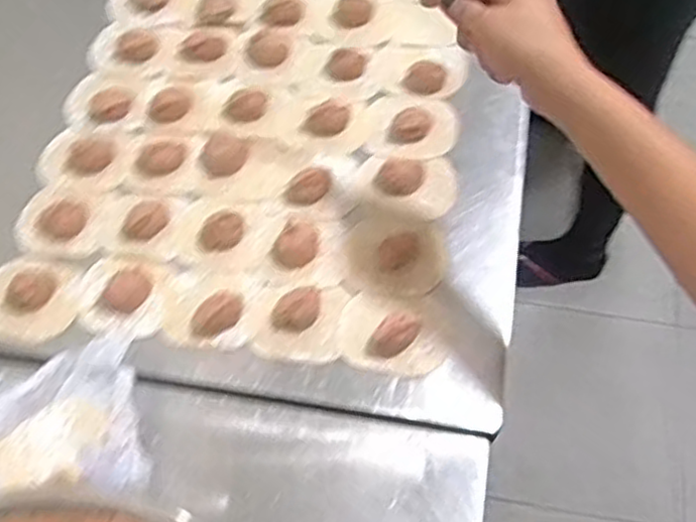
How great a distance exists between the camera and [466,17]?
481mm

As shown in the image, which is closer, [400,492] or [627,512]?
[400,492]

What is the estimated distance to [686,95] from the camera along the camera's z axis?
1.746 metres

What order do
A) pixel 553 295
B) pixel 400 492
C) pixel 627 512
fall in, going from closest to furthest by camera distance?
1. pixel 400 492
2. pixel 627 512
3. pixel 553 295

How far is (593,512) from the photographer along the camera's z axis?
1.306m

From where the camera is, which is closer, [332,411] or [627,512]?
[332,411]

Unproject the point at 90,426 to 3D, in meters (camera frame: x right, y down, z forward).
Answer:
(-0.186, 0.120, 0.527)

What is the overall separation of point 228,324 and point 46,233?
19.0cm

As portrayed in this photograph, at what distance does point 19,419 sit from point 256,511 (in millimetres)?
185

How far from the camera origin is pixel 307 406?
0.577 meters

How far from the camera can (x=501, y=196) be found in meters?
0.661

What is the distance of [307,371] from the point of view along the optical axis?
58.7cm

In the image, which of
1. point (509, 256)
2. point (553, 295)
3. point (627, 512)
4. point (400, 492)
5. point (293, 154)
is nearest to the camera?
point (400, 492)

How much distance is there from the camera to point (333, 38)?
0.758 m

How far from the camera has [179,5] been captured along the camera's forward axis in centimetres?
77.7

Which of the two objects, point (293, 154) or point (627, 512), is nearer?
point (293, 154)

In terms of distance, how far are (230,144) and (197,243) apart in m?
0.110

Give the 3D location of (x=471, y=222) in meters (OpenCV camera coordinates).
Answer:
(0.110, -0.035, 0.651)

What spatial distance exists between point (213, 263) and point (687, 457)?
1073 mm

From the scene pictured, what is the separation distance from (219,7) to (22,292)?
1.208 ft

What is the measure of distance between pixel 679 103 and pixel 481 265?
4.468ft

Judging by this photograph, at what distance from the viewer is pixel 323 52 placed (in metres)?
0.739

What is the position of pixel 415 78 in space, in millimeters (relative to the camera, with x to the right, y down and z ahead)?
(66, -180, 719)
